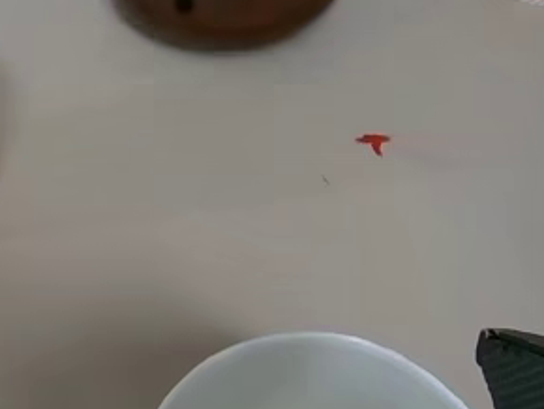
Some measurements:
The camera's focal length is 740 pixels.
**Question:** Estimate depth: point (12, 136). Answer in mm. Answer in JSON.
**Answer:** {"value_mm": 297}

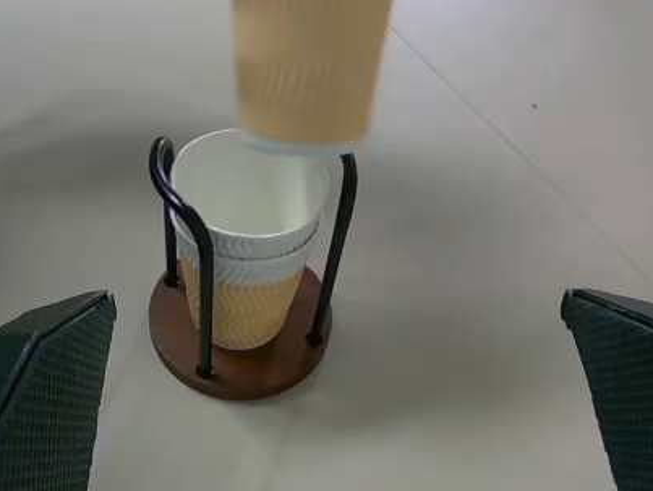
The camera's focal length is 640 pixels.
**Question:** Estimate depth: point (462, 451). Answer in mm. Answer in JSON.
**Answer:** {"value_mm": 331}

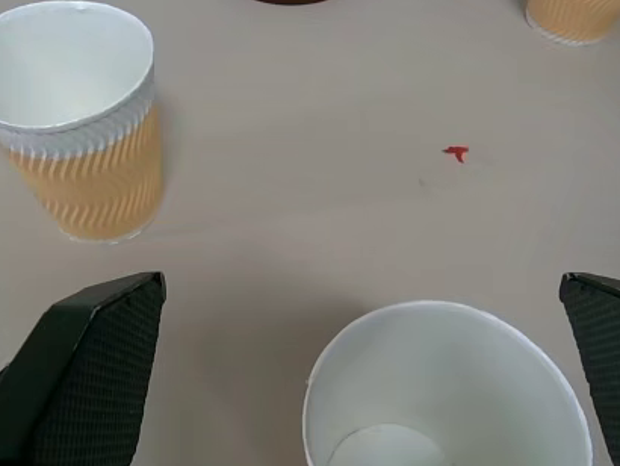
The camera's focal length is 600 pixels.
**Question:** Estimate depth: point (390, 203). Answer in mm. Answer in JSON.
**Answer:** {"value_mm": 297}

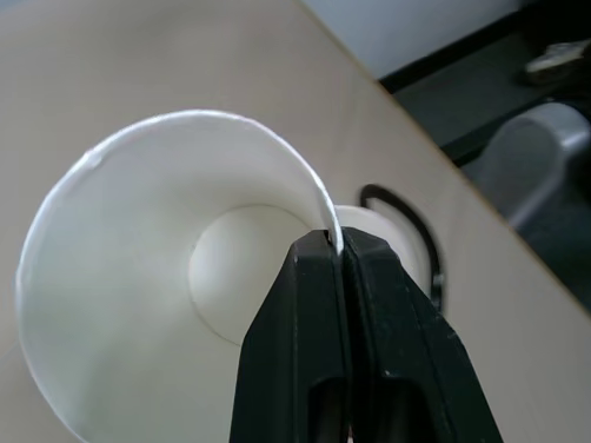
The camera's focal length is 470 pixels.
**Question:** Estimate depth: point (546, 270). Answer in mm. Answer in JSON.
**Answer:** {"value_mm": 283}

